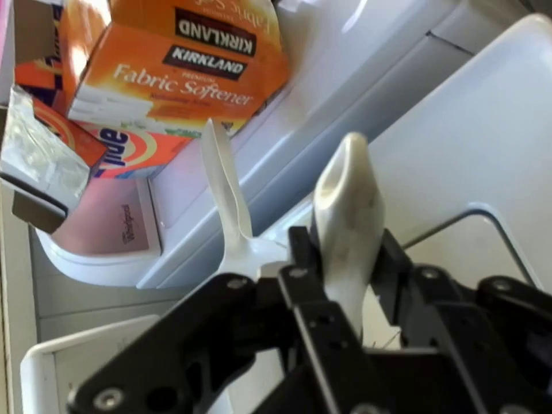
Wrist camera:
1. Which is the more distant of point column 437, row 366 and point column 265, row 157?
point column 265, row 157
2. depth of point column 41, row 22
~42.9 centimetres
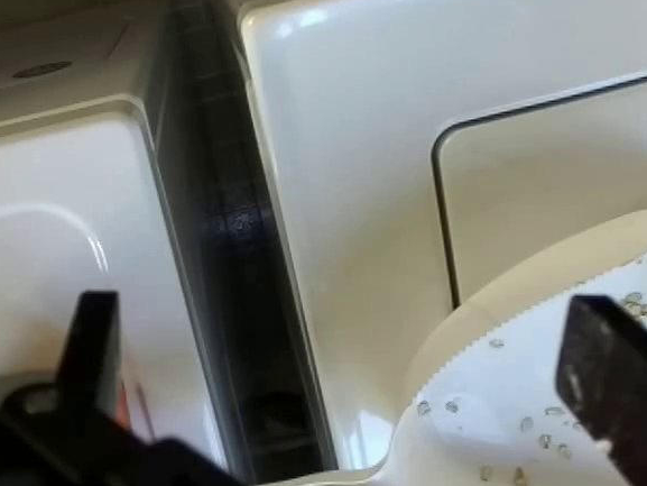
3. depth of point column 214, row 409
~50.0 centimetres
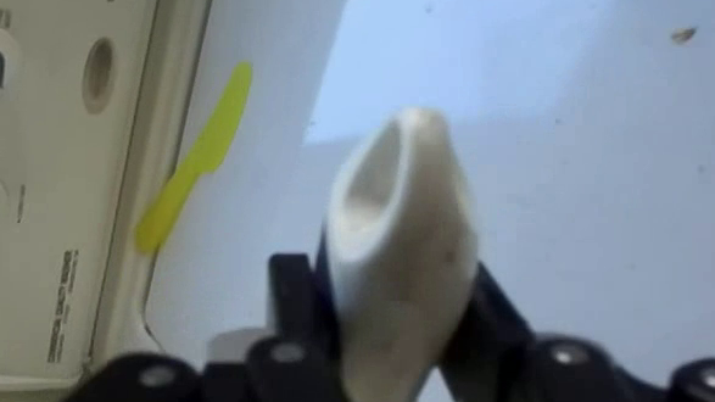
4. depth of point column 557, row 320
~33.8 centimetres
